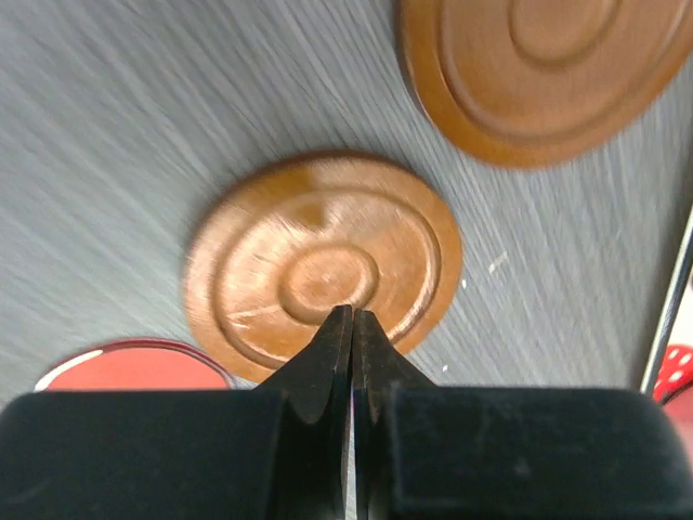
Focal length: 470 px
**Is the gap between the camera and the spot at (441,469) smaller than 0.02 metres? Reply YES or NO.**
NO

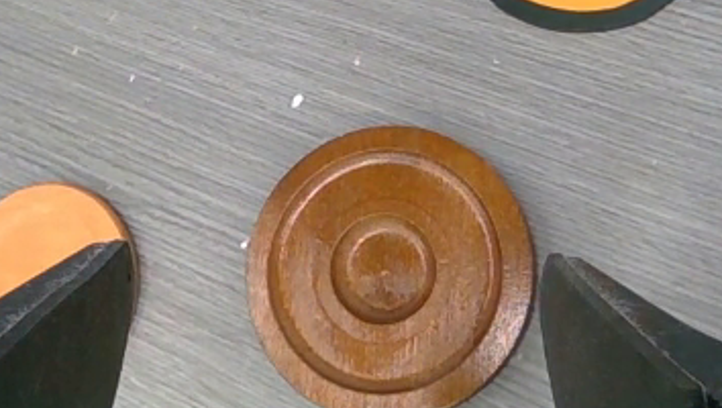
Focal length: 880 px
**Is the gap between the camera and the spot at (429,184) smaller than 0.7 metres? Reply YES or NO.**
YES

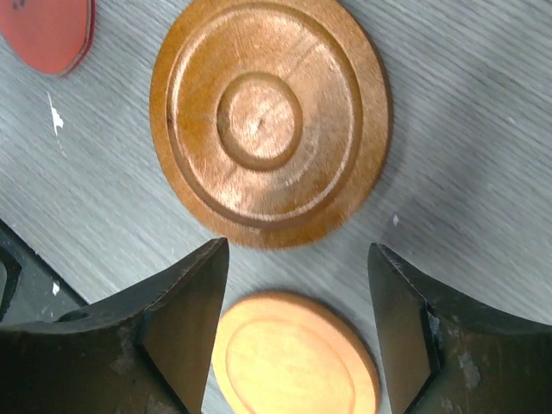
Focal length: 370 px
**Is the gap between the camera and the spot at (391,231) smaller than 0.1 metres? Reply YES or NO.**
NO

